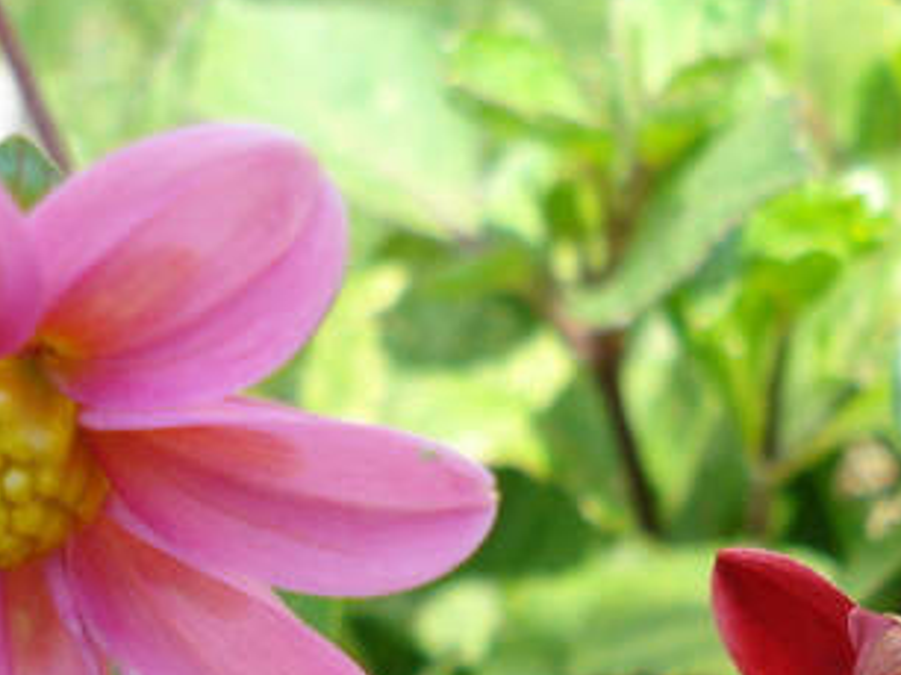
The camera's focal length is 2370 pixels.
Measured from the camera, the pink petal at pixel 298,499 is 173 mm away.
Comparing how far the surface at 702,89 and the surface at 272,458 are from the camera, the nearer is the surface at 272,458.
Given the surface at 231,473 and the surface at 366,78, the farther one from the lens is the surface at 366,78.
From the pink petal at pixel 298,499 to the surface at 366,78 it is 116 mm.
